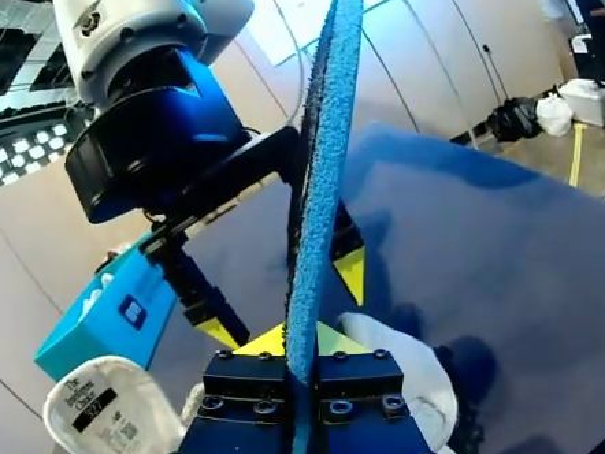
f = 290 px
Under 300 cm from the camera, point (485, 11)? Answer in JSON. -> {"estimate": true}
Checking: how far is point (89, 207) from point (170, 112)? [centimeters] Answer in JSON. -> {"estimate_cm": 4.7}
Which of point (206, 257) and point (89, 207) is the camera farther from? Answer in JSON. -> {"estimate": "point (206, 257)"}
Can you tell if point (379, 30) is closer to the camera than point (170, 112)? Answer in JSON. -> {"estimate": false}
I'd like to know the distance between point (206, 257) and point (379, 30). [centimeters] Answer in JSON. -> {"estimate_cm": 187.9}
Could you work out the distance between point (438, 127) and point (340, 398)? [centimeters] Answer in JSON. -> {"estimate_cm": 227.0}
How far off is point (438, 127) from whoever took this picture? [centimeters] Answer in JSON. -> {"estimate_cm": 193.5}
